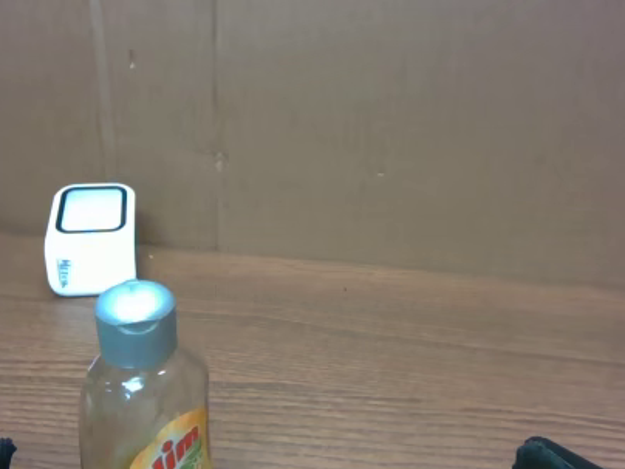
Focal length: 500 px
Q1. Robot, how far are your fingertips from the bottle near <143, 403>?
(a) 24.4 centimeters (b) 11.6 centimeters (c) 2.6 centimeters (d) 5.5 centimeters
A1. b

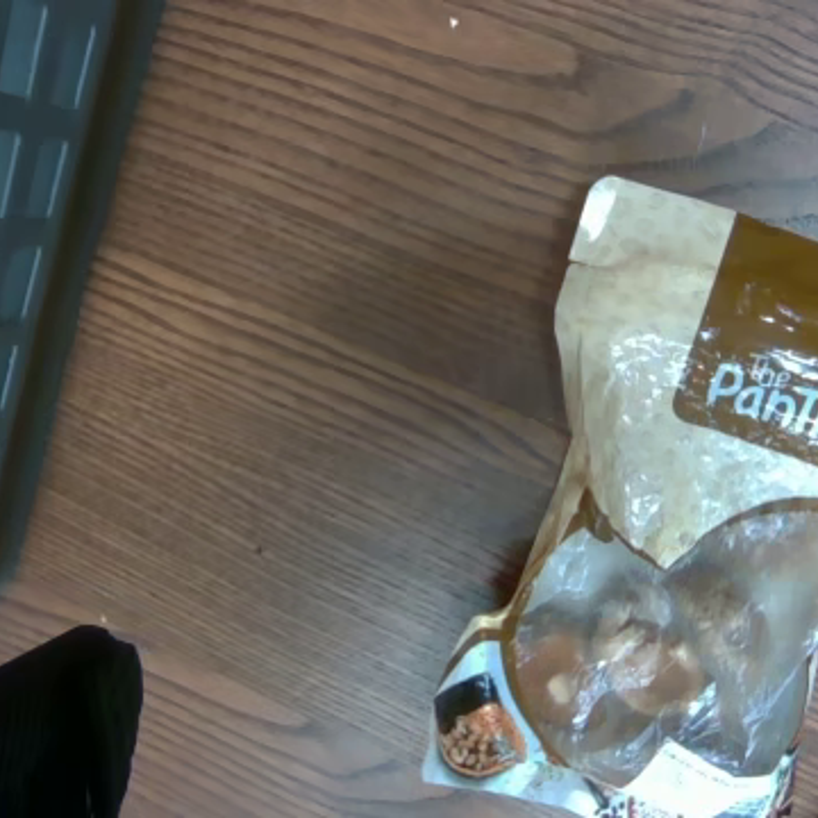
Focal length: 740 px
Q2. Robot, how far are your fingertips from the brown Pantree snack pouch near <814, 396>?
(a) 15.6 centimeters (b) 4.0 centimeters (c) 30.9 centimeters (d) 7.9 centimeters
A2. a

